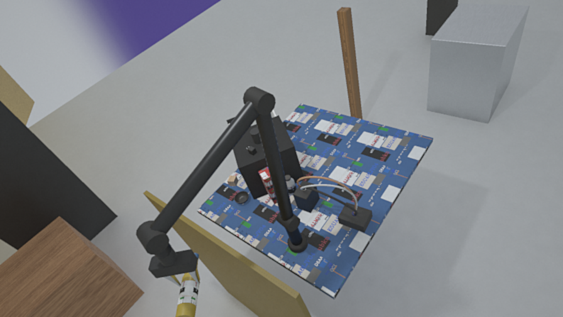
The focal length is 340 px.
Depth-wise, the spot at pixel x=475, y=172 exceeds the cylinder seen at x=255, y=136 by 0.81 m.
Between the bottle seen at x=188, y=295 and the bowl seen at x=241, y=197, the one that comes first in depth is the bottle.
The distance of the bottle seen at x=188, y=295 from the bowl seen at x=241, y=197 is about 0.74 m.
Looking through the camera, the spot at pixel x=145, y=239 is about 0.91 m away.
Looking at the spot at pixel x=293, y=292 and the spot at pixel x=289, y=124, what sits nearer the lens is the spot at pixel x=293, y=292.
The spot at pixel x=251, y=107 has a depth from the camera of 0.97 m.
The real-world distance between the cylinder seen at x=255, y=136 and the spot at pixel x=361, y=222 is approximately 0.63 m.
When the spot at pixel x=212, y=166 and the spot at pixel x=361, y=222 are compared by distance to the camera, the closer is the spot at pixel x=212, y=166.
